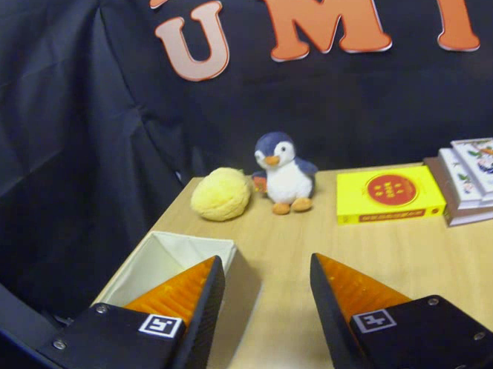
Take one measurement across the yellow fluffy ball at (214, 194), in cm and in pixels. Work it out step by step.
True span ≈ 15.0 cm
Edge pixels: (191, 194), (250, 194)
Span in the image = 250 - 191 = 59 px
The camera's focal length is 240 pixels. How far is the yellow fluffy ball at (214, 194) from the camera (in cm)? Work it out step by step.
Distance = focal length * true span / span in the image = 240 * 15.0 / 59 = 61.0 cm
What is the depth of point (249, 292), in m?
0.359
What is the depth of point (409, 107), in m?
0.597
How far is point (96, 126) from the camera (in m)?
0.863
